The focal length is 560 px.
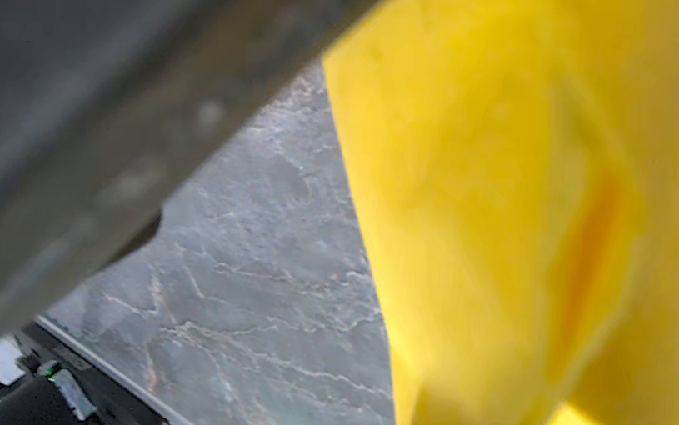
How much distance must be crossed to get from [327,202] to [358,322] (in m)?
0.036

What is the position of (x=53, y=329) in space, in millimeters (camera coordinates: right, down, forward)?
(-189, 71, 418)

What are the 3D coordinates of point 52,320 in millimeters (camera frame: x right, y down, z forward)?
(-187, 65, 412)

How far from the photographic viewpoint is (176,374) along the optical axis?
0.961 feet

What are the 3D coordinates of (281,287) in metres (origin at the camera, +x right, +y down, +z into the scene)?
(-0.017, 0.021, 0.187)

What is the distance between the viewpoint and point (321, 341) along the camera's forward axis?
0.184m

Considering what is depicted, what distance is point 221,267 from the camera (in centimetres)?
21.0

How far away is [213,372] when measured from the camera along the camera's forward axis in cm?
25.7

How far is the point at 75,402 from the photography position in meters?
0.400

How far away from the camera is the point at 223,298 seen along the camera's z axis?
0.220 m

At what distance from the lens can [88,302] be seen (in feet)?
1.112

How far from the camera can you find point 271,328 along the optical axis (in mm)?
203

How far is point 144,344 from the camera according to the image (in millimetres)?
305
